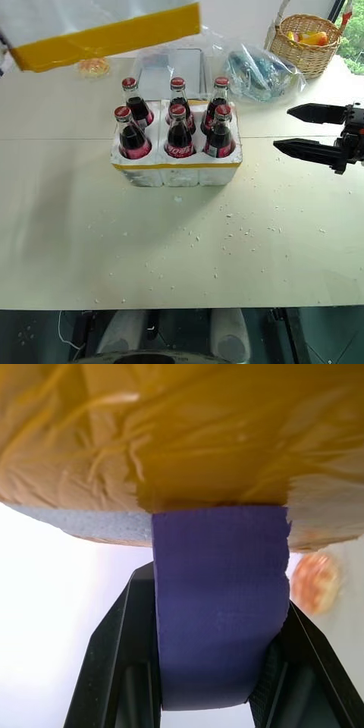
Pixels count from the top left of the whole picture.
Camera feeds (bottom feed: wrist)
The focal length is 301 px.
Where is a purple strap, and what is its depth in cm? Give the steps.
Location: (220, 606)
Edges: (156, 611), (288, 605)
Size in pixels = sqrt((288 - 156)^2 + (611 - 605)^2) = 132 px
Actual size ≈ 2.7 cm
Distance from the camera = focal length * actual size / size in pixels = 301 * 2.7 / 132 = 6.2 cm
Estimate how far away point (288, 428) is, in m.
0.05
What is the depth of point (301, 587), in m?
0.46
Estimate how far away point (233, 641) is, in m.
0.06
